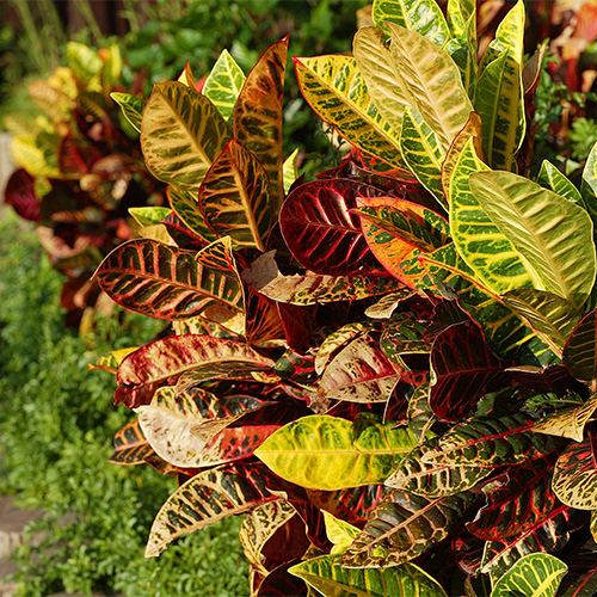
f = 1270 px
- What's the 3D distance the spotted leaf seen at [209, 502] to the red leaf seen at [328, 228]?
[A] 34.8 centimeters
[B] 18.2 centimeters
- A
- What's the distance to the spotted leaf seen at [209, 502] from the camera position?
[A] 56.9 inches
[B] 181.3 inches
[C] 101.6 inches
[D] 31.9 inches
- A
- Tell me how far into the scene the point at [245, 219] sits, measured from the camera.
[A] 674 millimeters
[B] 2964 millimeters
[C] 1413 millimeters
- C
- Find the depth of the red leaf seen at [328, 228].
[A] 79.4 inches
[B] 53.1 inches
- B
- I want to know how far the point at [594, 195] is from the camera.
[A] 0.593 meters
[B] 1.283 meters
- B
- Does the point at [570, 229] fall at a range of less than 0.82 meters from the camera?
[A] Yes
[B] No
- B
